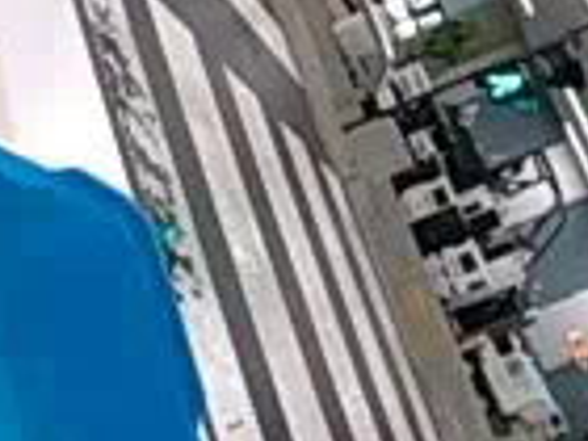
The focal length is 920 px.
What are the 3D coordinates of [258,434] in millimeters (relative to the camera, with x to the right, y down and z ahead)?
(-128, 728, 3067)

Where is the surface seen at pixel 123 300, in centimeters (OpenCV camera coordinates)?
(-9.2, 4.3, 48.0)

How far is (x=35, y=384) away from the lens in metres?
0.457

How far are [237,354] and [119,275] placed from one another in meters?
2.768

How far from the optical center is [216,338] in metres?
3.061

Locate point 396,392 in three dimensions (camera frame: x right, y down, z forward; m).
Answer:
(0.629, 1.087, 5.768)

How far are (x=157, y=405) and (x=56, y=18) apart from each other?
0.382 metres

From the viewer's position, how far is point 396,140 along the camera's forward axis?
7557mm

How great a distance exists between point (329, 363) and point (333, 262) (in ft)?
4.093

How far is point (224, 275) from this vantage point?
11.230 feet

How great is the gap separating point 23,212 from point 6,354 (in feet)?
0.250

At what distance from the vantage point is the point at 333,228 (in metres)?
6.083

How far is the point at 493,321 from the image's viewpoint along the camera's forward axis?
873.6 centimetres

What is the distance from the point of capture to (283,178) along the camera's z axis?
5.137 metres

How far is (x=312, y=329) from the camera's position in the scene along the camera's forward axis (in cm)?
438.4

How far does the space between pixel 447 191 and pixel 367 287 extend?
2.333 m

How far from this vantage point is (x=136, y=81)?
337.5cm
